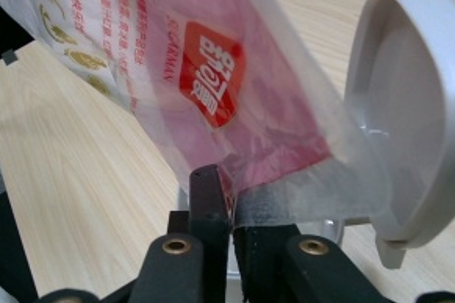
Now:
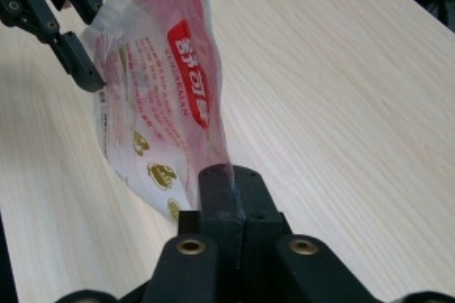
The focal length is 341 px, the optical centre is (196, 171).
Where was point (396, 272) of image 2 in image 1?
hidden
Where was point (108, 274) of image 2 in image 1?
[124, 227]
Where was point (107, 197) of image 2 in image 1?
[113, 168]
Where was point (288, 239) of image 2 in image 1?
on the gripper
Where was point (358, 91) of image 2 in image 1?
[330, 15]
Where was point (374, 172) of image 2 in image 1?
hidden
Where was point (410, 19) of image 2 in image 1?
out of view
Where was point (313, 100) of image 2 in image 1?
hidden
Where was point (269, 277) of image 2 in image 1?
on the gripper
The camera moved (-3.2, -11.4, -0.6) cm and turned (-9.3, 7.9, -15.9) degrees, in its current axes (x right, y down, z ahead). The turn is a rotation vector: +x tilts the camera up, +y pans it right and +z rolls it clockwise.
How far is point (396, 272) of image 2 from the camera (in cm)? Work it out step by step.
Same point in image 1: hidden, so can't triangulate
Depth by eye ≈ 30.3 cm
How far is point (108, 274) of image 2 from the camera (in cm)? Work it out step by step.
Same point in image 1: (124, 227)
Lens distortion: small
Corrected for the turn = (124, 227) rotated by (9.3, -7.9, 15.9) degrees = (69, 144)
Parallax in y = 144 - 274 = -130 px
Pixels from centre = 144 - 171 = -27 px
Depth = (focal length · move down - pixels from centre · move ahead) / parallax = (341 · (-11.4) - (-27) · (-0.6)) / (-130) = (-3887.4 - 16.2) / (-130) = -3903.6 / (-130) = 30.0 cm
